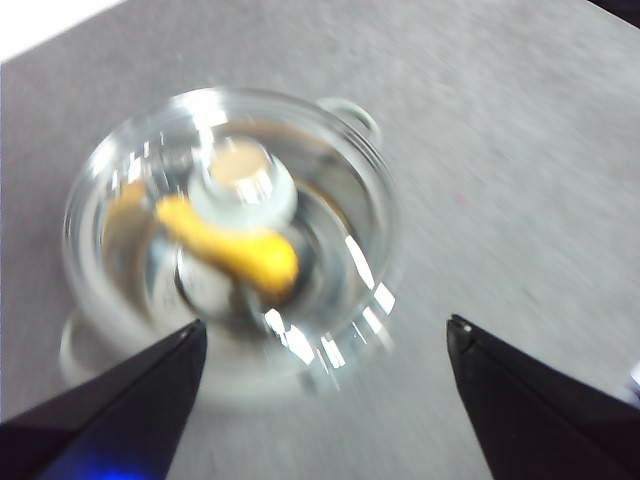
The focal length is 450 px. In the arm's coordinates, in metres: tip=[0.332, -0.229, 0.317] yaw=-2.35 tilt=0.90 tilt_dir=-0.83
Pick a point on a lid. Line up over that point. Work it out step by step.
Lid: pixel (341, 200)
Going straight down, the gripper lands at: (308, 452)
Gap right in the image ≈ 0.027 m
Gap up in the image ≈ 0.203 m
Image right, in the arm's axes = (cos(yaw), sin(yaw)) = (cos(-2.35), sin(-2.35)) = (-0.703, -0.711)
Image up, in the arm's axes = (-sin(yaw), cos(yaw)) = (0.711, -0.703)
Move = gap right * image right + gap up * image up = 0.027 * (-0.703, -0.711) + 0.203 * (0.711, -0.703) = (0.125, -0.162) m
Goal = tip + move = (0.332, -0.229) + (0.125, -0.162) = (0.457, -0.391) m
Length of the move = sqrt(0.125^2 + (-0.162)^2) = 0.205 m
Already lined up (within 0.02 m)? 0.205 >= 0.02, so no
